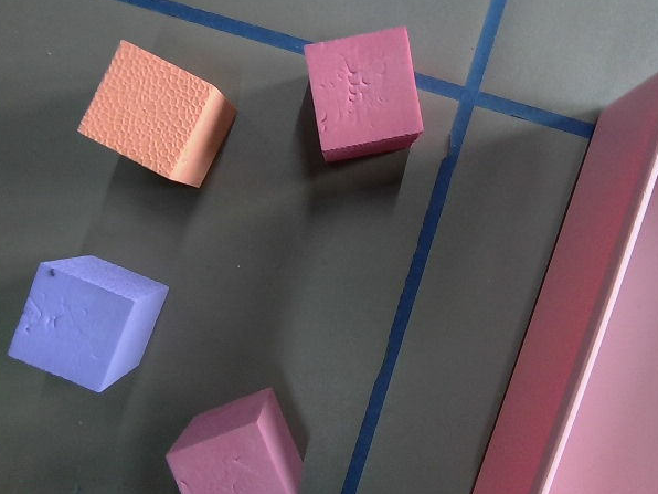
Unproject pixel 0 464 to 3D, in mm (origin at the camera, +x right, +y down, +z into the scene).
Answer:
(-234, 155, 369)

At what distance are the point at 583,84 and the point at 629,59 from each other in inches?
1.39

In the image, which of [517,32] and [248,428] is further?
[517,32]

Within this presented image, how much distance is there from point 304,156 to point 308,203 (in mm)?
33

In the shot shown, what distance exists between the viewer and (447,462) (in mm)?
357

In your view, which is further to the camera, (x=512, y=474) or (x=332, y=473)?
(x=332, y=473)

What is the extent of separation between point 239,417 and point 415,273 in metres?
0.148

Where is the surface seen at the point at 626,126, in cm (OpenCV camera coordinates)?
(17.1, -6.9, 29.0)

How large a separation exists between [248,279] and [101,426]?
5.84 inches

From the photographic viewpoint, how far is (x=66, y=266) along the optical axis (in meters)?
0.312

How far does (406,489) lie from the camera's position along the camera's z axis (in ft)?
1.177

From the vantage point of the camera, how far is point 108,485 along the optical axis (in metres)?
0.367

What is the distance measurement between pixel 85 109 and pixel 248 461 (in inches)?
10.11

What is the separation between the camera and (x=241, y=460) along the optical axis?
30.3 centimetres

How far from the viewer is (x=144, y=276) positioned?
35.8 centimetres

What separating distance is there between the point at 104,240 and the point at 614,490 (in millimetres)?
394

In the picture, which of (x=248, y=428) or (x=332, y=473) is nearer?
(x=248, y=428)

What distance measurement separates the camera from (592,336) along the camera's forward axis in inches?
9.92

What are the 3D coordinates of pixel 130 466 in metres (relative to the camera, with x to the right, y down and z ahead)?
(-0.140, 0.155, 0.365)

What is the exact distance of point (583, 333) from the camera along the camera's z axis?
26.2 cm

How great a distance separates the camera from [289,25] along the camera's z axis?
1.135 feet
